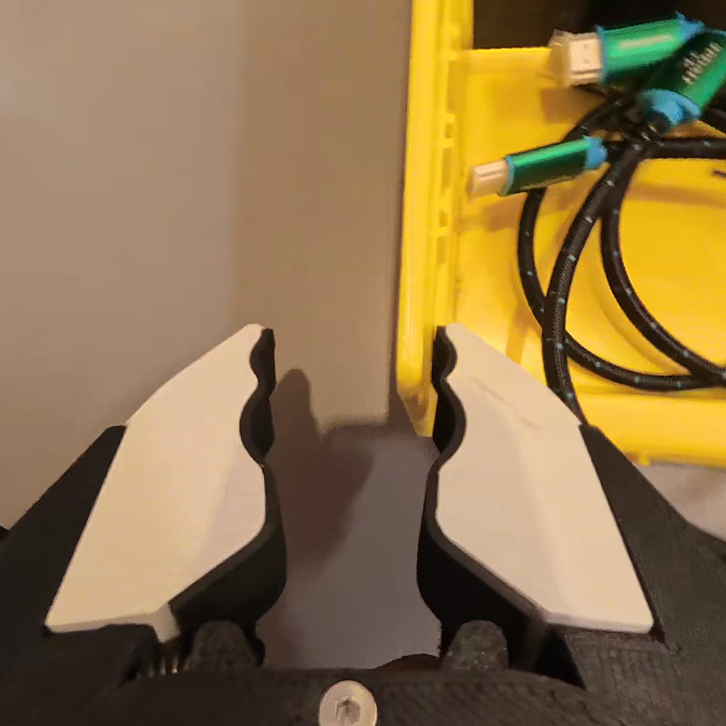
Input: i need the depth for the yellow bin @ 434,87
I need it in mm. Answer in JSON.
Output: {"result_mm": 127}
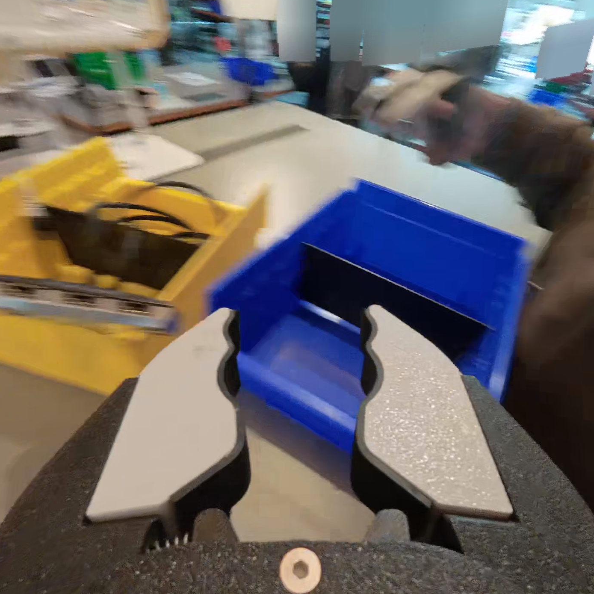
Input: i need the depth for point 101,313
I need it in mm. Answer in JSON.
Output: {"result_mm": 191}
